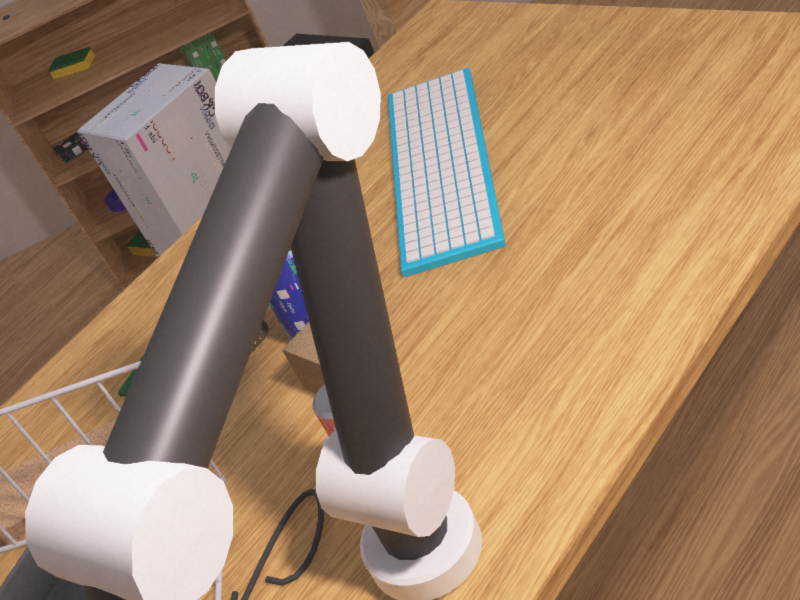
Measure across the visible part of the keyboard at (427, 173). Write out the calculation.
Actual size: about 13.1 cm
Edges: (394, 180), (488, 162)
Apparent size = sqrt((488 - 394)^2 + (180 - 162)^2) = 96 px
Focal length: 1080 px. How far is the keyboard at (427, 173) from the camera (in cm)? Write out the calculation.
Distance = focal length * actual size / apparent size = 1080 * 13.1 / 96 = 147.4 cm
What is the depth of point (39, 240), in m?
3.502
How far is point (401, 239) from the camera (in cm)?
134.8
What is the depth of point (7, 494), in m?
1.229
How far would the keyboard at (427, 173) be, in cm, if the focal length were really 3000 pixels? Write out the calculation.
Distance = focal length * actual size / apparent size = 3000 * 13.1 / 96 = 409.4 cm
